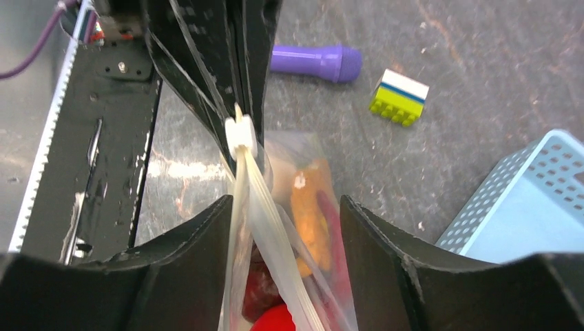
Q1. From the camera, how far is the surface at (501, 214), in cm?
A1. Close to 39.3 cm.

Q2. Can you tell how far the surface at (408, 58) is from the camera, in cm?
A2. 44.8 cm.

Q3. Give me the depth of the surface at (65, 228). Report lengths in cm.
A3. Around 33.9 cm.

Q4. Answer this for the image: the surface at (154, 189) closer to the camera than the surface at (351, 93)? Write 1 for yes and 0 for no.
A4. 1

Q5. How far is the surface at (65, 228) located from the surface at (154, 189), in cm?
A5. Just about 10.5 cm.

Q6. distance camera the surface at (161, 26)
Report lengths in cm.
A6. Maybe 12.8 cm.

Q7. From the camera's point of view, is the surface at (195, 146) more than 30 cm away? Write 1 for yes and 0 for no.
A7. 1

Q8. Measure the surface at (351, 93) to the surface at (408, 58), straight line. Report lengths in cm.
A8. Just about 11.2 cm.

